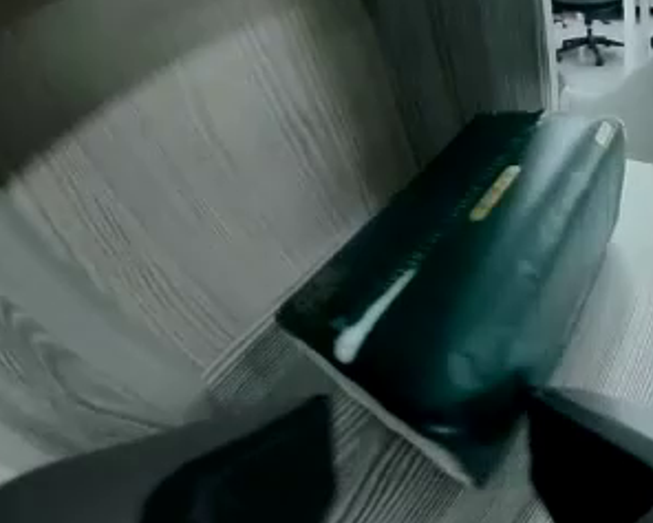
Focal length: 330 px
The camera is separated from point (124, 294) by 19.1 cm.
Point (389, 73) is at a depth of 23.5 cm.
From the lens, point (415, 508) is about 12.9 cm away.
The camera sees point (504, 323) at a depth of 8.5 cm.
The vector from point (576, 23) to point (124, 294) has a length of 410.8 cm.
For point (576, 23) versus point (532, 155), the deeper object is point (576, 23).
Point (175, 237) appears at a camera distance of 19.9 cm.
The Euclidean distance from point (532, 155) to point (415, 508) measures 15.6 cm.
